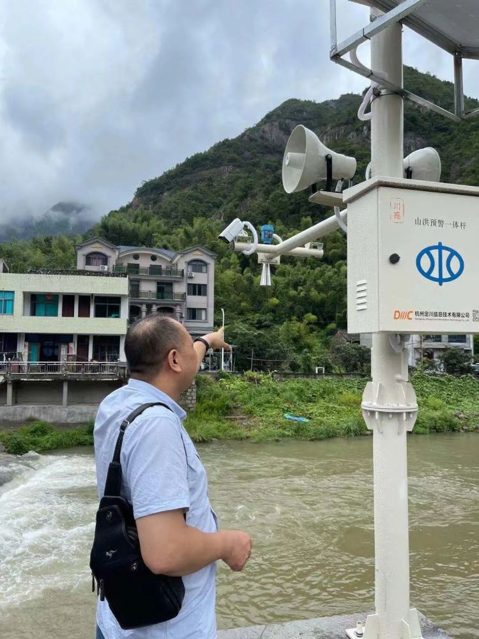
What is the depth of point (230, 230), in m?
3.529
